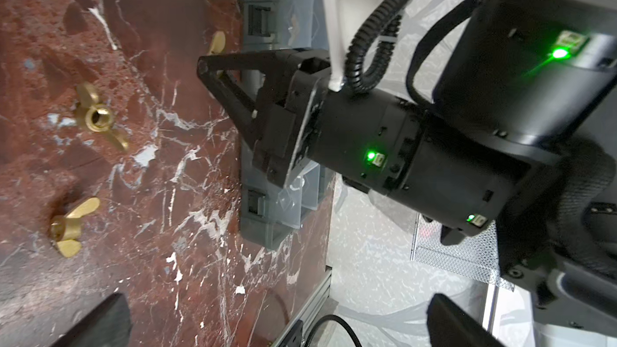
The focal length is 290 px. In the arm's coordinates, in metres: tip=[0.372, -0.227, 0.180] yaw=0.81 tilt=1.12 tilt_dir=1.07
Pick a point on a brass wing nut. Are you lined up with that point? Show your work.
Brass wing nut: at (65, 228)
Going straight down, the gripper lands at: (21, 207)
Error right in the image: about 0.013 m
Error up in the image: about -0.015 m
Image right, in the arm's axes = (cos(yaw), sin(yaw)) = (cos(0.81), sin(0.81)) = (0.689, 0.724)
Image up, in the arm's axes = (-sin(yaw), cos(yaw)) = (-0.724, 0.689)
Move = error right * image right + error up * image up = 0.013 * (0.689, 0.724) + (-0.015) * (-0.724, 0.689) = (0.020, -0.001) m
New position = tip + move = (0.372, -0.227) + (0.020, -0.001) = (0.392, -0.228) m
Distance to move = sqrt(0.020^2 + (-0.001)^2) = 0.02002 m
Lined up (within 0.02 m)? 0.02002 >= 0.02, so no
